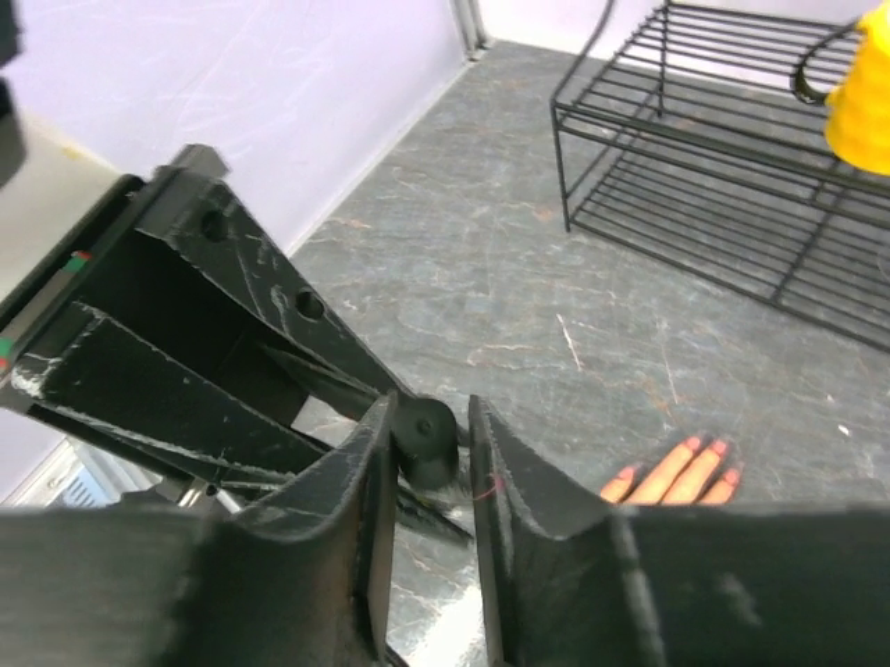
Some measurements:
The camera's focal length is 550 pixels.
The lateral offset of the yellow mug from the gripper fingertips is 0.28 metres right.
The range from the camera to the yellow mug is 0.36 metres.
